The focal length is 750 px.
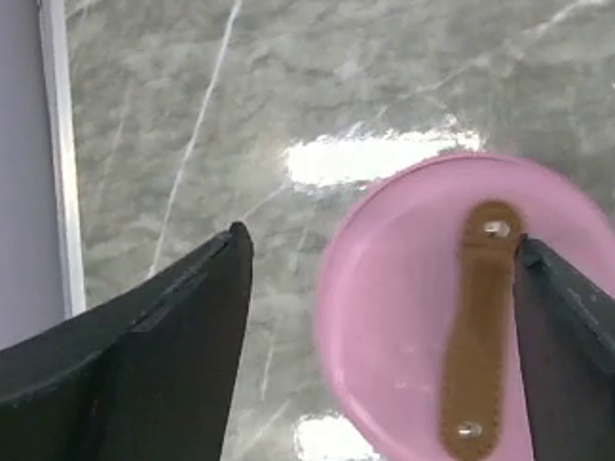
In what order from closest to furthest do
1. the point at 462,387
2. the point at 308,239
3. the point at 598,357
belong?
the point at 598,357, the point at 462,387, the point at 308,239

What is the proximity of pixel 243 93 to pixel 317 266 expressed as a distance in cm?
10.2

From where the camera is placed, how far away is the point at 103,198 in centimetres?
42.5

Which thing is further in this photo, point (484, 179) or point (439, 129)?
point (439, 129)

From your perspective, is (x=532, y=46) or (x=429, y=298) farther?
(x=532, y=46)

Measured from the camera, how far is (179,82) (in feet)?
1.353

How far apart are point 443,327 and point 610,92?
0.206 metres

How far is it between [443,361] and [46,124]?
30.5 centimetres

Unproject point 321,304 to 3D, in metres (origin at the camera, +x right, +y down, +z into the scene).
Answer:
(0.005, 0.024, 0.250)

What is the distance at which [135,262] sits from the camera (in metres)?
0.425

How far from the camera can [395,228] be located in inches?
9.38

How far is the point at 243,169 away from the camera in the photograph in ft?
1.345

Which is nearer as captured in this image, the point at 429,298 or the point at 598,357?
the point at 598,357

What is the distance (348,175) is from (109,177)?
0.132 metres

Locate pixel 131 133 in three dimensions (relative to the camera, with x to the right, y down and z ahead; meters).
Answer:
(-0.095, -0.054, 0.420)

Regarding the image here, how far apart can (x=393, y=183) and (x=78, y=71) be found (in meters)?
0.246

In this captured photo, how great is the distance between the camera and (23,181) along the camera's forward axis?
430 millimetres

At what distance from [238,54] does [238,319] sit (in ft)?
0.923

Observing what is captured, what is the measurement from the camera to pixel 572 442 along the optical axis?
0.098 m

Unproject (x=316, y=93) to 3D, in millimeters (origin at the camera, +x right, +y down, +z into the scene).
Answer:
(5, -74, 399)

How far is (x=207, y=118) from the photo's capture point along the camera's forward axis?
0.411m

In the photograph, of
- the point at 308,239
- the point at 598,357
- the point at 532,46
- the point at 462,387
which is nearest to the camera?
the point at 598,357

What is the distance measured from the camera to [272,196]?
0.408m
